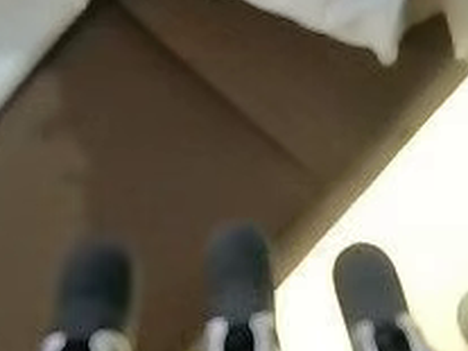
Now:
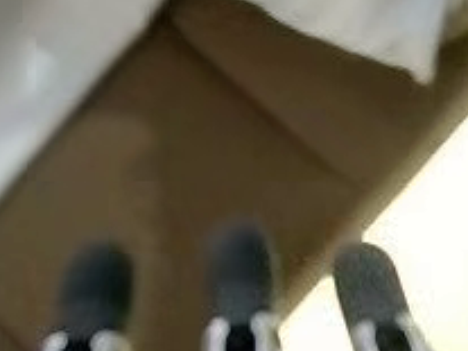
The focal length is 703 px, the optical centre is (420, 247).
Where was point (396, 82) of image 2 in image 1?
[358, 62]
